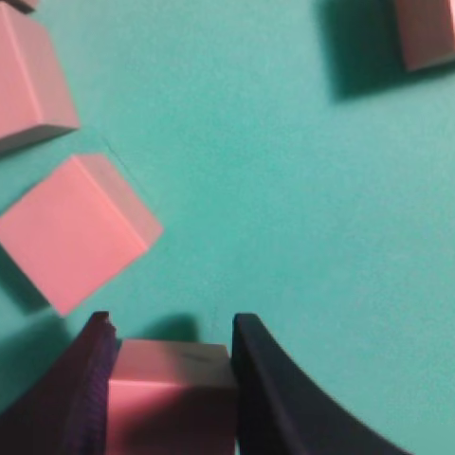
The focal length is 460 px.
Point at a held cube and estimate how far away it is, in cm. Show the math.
Position in the image: (172, 394)
Opposite edges: (108, 397), (236, 397)
Apparent span = 236 - 108 = 128 px
Real span ≈ 2.7 cm
Depth = focal length · real span / apparent span = 460 · 2.7 / 128 = 9.7 cm
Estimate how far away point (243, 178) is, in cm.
13.9
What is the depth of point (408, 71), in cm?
12.9
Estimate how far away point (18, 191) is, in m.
0.146
